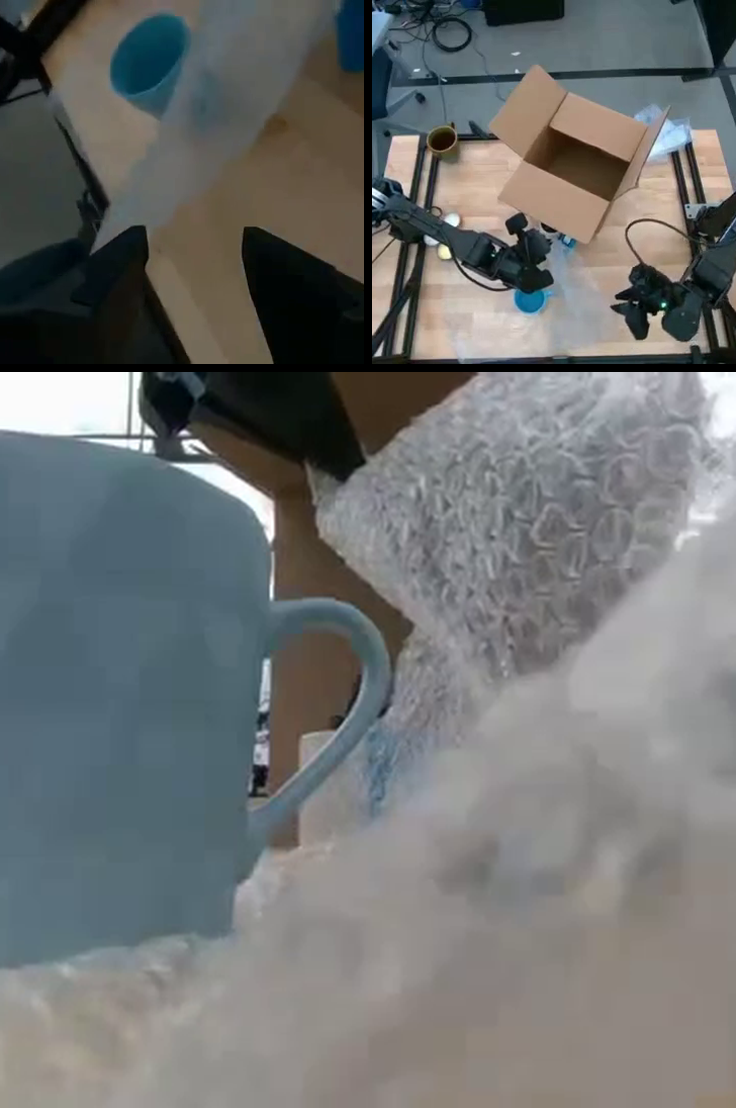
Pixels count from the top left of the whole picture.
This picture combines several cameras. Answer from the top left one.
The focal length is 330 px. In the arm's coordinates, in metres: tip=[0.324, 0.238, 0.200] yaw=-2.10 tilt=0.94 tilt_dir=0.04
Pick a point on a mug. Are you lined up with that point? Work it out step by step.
Mug: pixel (151, 63)
Where the gripper would land if lowered vertically: (322, 284)
Error right in the picture ≈ -0.114 m
Error up in the picture ≈ 0.224 m
Picture right, in the arm's axes = (cos(yaw), sin(yaw)) = (cos(-2.10), sin(-2.10)) = (-0.505, -0.863)
Picture up, in the arm's axes = (-sin(yaw), cos(yaw)) = (0.863, -0.505)
Move = error right * picture right + error up * picture up = -0.114 * (-0.505, -0.863) + 0.224 * (0.863, -0.505) = (0.251, -0.015) m
New position = tip + move = (0.324, 0.238) + (0.251, -0.015) = (0.575, 0.223) m
Distance to move = sqrt(0.251^2 + (-0.015)^2) = 0.251 m
Lined up (within 0.02 m)? 0.251 >= 0.02, so no
